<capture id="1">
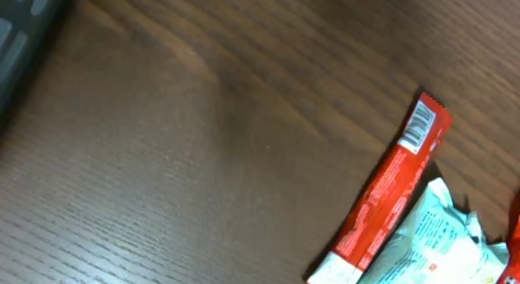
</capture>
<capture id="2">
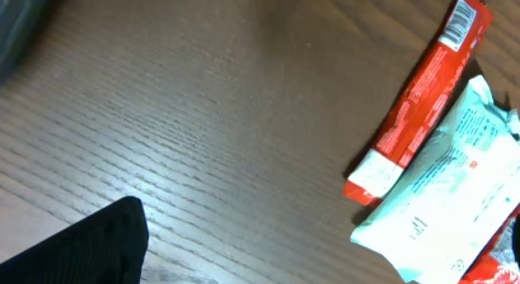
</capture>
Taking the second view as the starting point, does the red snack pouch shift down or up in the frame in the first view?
Down

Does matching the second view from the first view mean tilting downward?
Yes

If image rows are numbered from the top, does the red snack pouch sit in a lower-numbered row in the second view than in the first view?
Yes

